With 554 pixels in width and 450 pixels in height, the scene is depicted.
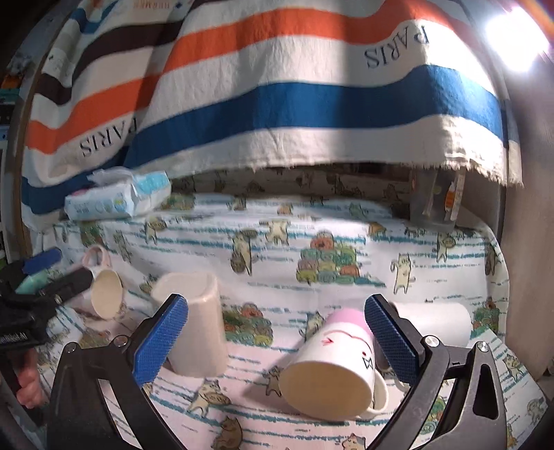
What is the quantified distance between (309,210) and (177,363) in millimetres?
261

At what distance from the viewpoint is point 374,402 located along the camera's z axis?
14.6 cm

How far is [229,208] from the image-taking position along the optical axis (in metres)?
0.319

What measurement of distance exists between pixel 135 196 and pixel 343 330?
0.993 ft

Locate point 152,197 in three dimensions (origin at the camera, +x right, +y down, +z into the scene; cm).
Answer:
(-19.6, -5.6, 28.9)

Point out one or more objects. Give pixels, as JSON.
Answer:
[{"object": "clear holder", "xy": [436, 204]}]

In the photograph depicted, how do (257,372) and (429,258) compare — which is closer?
(257,372)

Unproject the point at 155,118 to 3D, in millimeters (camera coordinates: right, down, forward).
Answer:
(-194, -182, 261)

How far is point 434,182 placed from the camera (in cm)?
20.3

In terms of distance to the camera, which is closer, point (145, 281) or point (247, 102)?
point (247, 102)

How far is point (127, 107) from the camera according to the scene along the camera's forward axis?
262mm

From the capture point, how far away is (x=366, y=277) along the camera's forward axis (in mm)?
234

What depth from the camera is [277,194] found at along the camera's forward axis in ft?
1.164

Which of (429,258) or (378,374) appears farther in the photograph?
(429,258)

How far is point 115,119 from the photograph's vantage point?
10.07 inches

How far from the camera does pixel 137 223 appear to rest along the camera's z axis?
25.4cm

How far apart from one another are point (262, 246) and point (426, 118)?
0.237 m

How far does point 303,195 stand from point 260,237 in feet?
0.464
